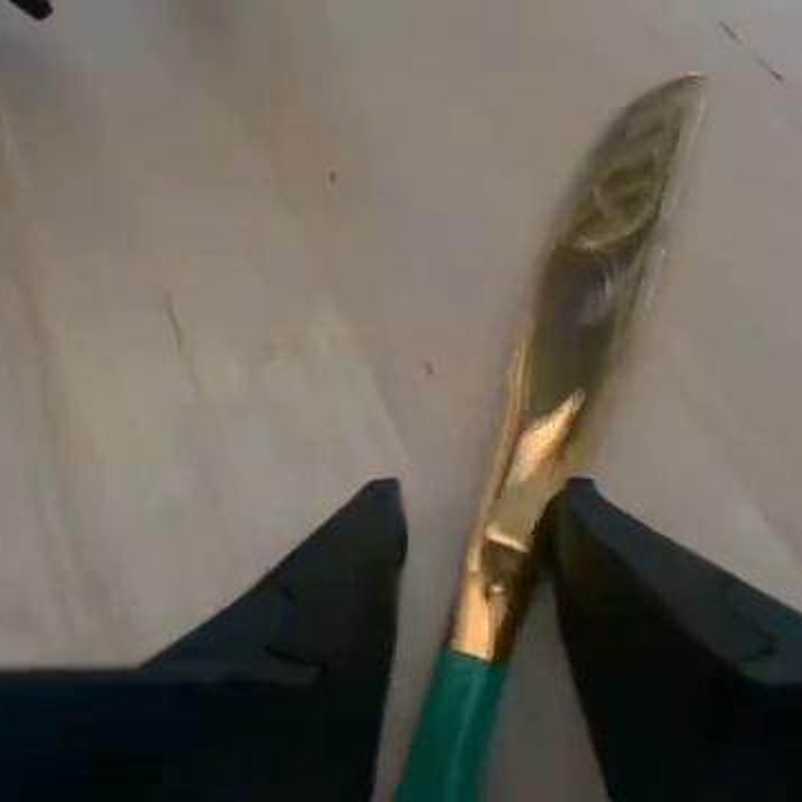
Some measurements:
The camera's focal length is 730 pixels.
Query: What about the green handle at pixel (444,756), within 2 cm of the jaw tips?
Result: no
